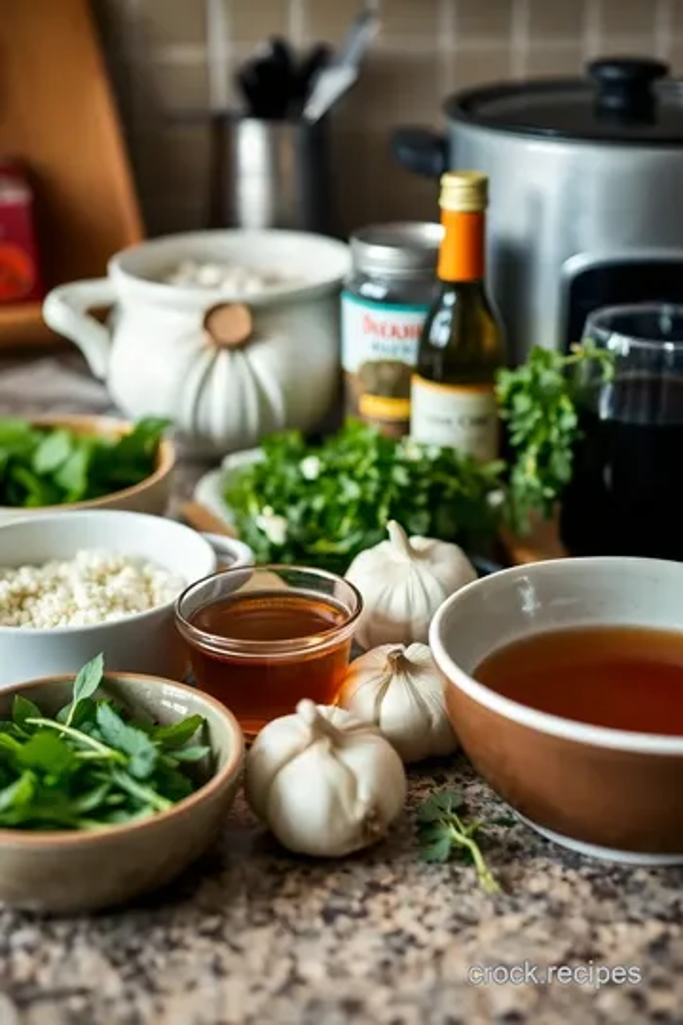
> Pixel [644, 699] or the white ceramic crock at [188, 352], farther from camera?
The white ceramic crock at [188, 352].
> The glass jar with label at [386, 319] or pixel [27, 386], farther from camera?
Pixel [27, 386].
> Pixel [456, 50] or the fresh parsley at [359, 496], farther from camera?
Pixel [456, 50].
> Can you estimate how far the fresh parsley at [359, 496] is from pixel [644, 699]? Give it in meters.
0.273 m.
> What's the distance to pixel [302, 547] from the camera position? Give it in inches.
55.5 in.
